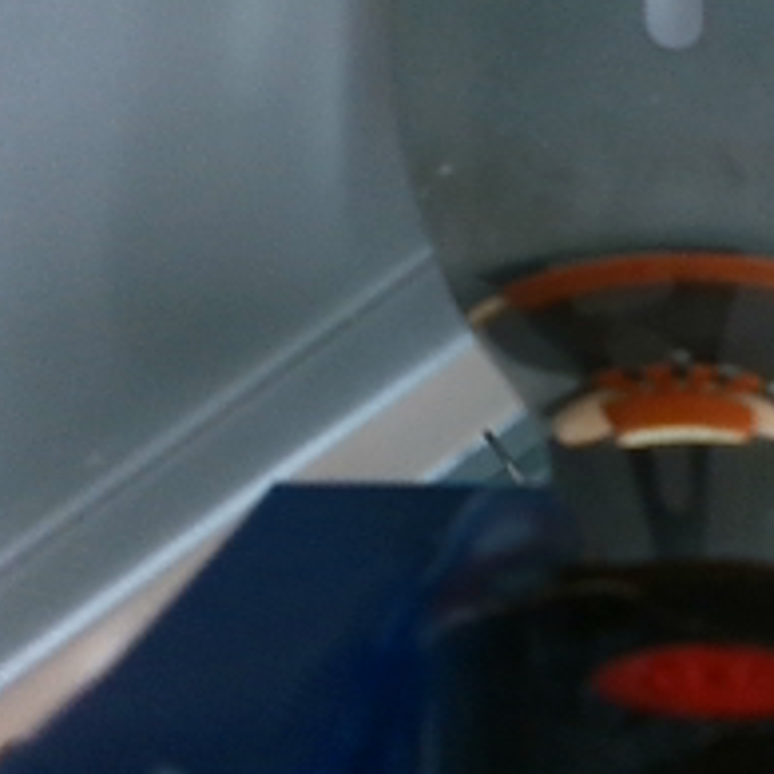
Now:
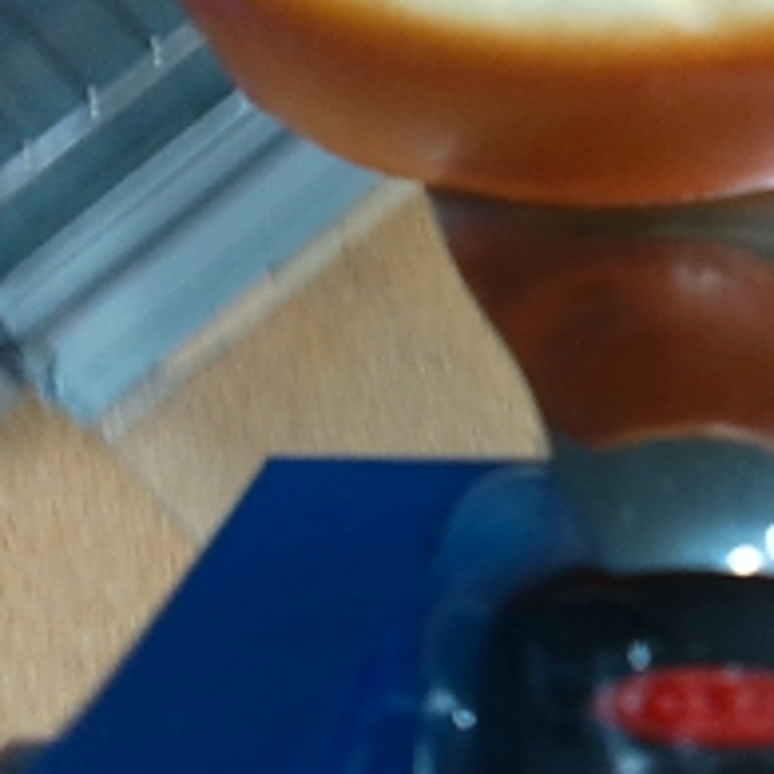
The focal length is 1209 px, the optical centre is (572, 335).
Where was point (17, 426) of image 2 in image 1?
out of view
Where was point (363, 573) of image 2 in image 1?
moved
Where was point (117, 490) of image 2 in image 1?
out of view
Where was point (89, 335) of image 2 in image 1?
out of view
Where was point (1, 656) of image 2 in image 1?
out of view
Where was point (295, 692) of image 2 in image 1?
on the gripper
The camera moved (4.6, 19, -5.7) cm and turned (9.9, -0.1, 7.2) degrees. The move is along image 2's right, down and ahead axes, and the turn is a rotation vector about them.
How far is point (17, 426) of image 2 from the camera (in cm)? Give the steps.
Match in image 1: out of view, so can't triangulate
Depth ≈ 38.6 cm
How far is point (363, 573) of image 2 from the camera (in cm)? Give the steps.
Match in image 1: it moved, so can't triangulate
Depth ≈ 8.1 cm
